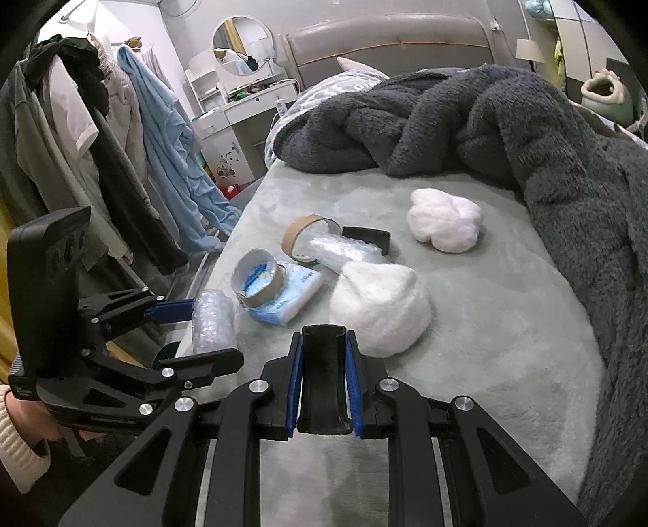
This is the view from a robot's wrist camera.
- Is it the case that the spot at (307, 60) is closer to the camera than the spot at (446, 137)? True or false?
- false
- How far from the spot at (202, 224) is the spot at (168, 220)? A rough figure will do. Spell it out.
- two hundred twenty-seven millimetres
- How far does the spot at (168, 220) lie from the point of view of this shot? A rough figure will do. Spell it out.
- one thousand thirty-six millimetres
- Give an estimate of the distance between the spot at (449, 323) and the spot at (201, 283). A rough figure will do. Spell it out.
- one thousand one hundred forty-two millimetres
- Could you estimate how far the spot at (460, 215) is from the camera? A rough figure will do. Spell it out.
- one hundred eighty-nine millimetres
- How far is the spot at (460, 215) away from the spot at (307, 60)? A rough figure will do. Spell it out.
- one thousand six hundred fifty-three millimetres
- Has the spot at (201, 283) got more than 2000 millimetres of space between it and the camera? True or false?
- false
